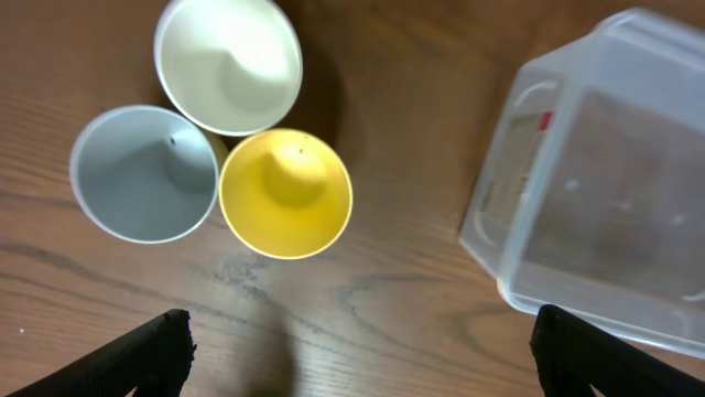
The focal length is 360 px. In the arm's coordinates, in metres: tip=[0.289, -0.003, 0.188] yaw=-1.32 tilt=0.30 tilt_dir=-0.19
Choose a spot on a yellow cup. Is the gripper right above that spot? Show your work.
Yellow cup: at (284, 193)
Where the gripper would land: (322, 200)
Gap right in the image: about -0.028 m
Gap up in the image: about 0.002 m
Image right, in the arm's axes = (cos(yaw), sin(yaw)) = (cos(-1.32), sin(-1.32)) = (0.248, -0.969)
Image up, in the arm's axes = (-sin(yaw), cos(yaw)) = (0.969, 0.248)
Move = gap right * image right + gap up * image up = -0.028 * (0.248, -0.969) + 0.002 * (0.969, 0.248) = (-0.005, 0.028) m
New position = tip + move = (0.289, -0.003) + (-0.005, 0.028) = (0.284, 0.025) m
Length of the move = sqrt((-0.005)^2 + 0.028^2) = 0.028 m
Lined up (within 0.02 m)? 0.028 >= 0.02, so no
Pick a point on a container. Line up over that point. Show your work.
Container: at (584, 232)
Where the gripper would land: (322, 200)
Gap right in the image: about 0.243 m
Gap up in the image: about -0.036 m
Image right, in the arm's axes = (cos(yaw), sin(yaw)) = (cos(-1.32), sin(-1.32)) = (0.248, -0.969)
Image up, in the arm's axes = (-sin(yaw), cos(yaw)) = (0.969, 0.248)
Move = gap right * image right + gap up * image up = 0.243 * (0.248, -0.969) + (-0.036) * (0.969, 0.248) = (0.025, -0.244) m
New position = tip + move = (0.289, -0.003) + (0.025, -0.244) = (0.314, -0.247) m
Length of the move = sqrt(0.025^2 + (-0.244)^2) = 0.245 m
Lined up before the move (within 0.02 m)? 0.245 >= 0.02, so no
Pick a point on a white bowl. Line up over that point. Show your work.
White bowl: at (226, 42)
Where the gripper would land: (322, 200)
Gap right in the image: about -0.060 m
Gap up in the image: about 0.105 m
Image right, in the arm's axes = (cos(yaw), sin(yaw)) = (cos(-1.32), sin(-1.32)) = (0.248, -0.969)
Image up, in the arm's axes = (-sin(yaw), cos(yaw)) = (0.969, 0.248)
Move = gap right * image right + gap up * image up = -0.060 * (0.248, -0.969) + 0.105 * (0.969, 0.248) = (0.087, 0.084) m
New position = tip + move = (0.289, -0.003) + (0.087, 0.084) = (0.376, 0.081) m
Length of the move = sqrt(0.087^2 + 0.084^2) = 0.121 m
Lined up before the move (within 0.02 m)? 0.121 >= 0.02, so no
